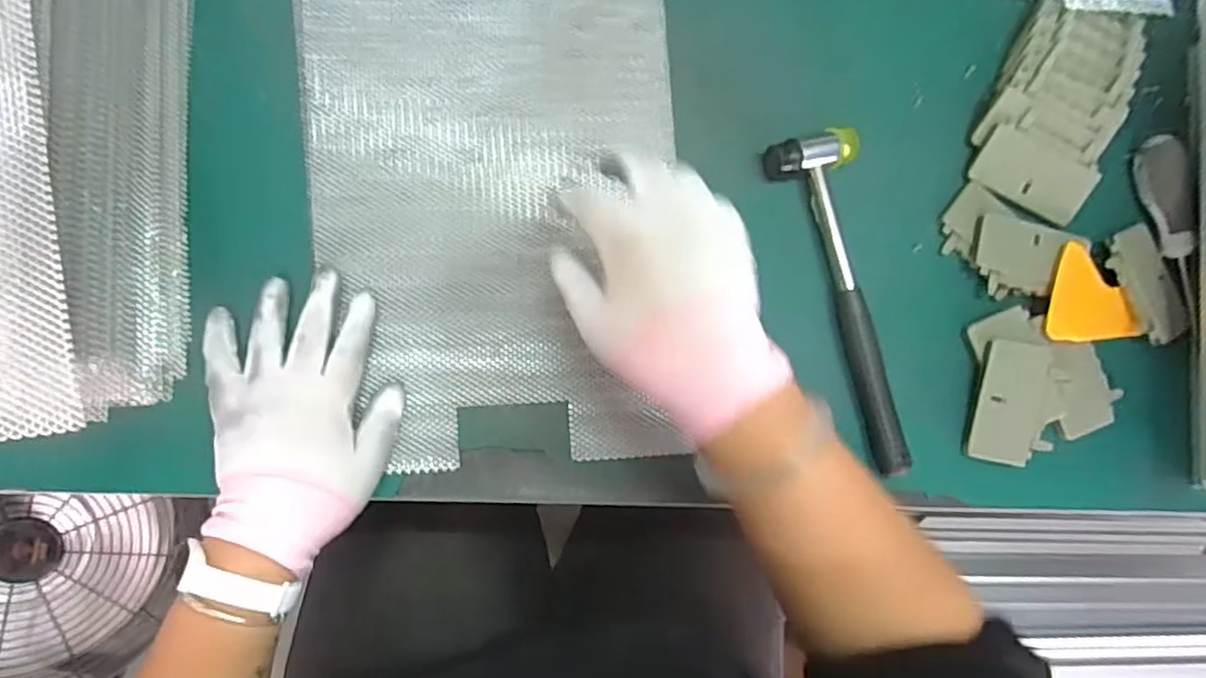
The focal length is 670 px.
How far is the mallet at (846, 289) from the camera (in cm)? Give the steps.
Opposite edges: (826, 130), (884, 476)
True size across the view: about 24.4 cm
Size in the image = sqrt((884 - 826)^2 + (476 - 130)^2) = 351 px
Distance = focal length * true size / size in the image = 670 * 24.4 / 351 = 46.6 cm
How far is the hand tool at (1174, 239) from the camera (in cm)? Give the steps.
Opposite edges: (1159, 133), (1192, 330)
True size across the view: about 14.4 cm
Size in the image = sqrt((1192 - 1159)^2 + (330 - 133)^2) = 200 px
Distance = focal length * true size / size in the image = 670 * 14.4 / 200 = 48.2 cm
